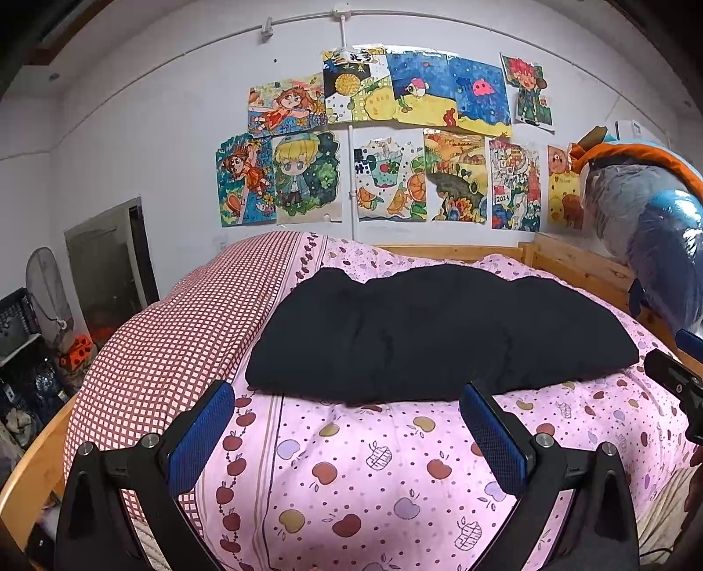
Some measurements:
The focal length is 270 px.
| further back: the spot at (182, 250) or the spot at (238, 141) | the spot at (182, 250) |
| est. distance the spot at (278, 446) to the spot at (314, 503) | 62 mm |
| the spot at (409, 108) depth | 797 mm |
| distance from the spot at (238, 141) to the spot at (409, 108) | 670 mm |
| the spot at (314, 503) or the spot at (194, 101) nearer camera | the spot at (314, 503) |
| the spot at (278, 446)/the spot at (316, 383) closer to camera | the spot at (278, 446) |
| the spot at (194, 101) / the spot at (316, 383) distance | 1274 mm |
